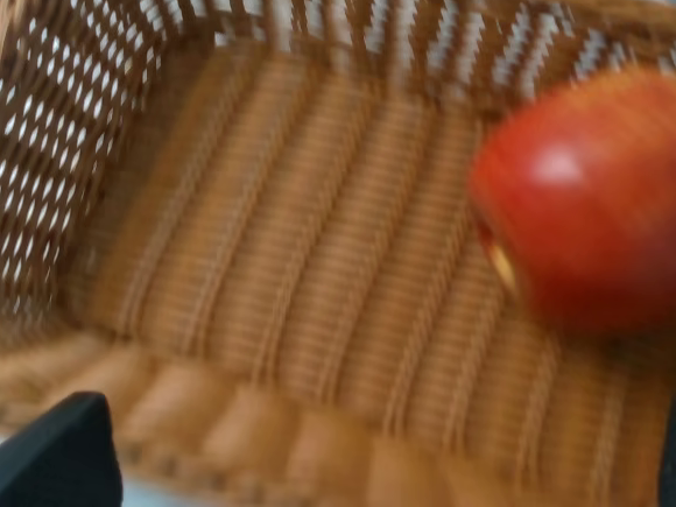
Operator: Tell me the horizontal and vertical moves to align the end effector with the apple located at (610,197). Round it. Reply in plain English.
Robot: For the TCP to aim directly at the apple located at (610,197), the required in-plane correction is 0.07 m to the right and 0.00 m up.
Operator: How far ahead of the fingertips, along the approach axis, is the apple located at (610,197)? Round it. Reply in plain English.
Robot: The along-axis distance from the fingertips to the apple located at (610,197) works out to 0.10 m.
